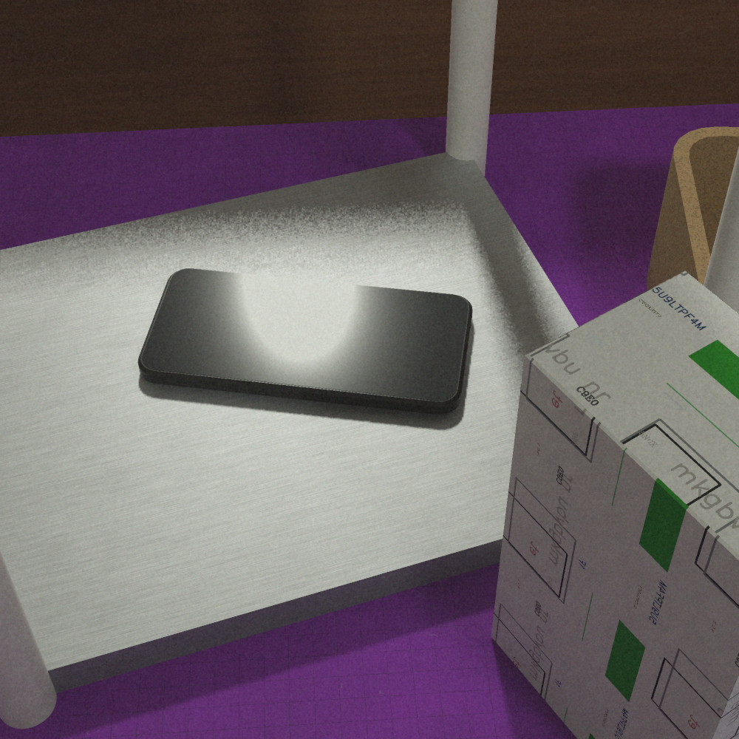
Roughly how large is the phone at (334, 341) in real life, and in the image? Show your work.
Actual size ≈ 14.0 cm
Edges: (152, 322), (466, 356)
Size in the image = √((466 - 152)² + (356 - 322)²) = 316 px
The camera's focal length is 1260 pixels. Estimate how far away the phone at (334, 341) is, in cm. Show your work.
Distance from the camera = focal length · actual size / size in the image = 1260 · 14.0 / 316 = 55.8 cm
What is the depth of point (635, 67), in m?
0.913
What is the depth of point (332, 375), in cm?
54.2
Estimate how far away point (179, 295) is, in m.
0.576
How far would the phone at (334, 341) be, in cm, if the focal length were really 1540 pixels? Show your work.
Distance from the camera = focal length · actual size / size in the image = 1540 · 14.0 / 316 = 68.2 cm
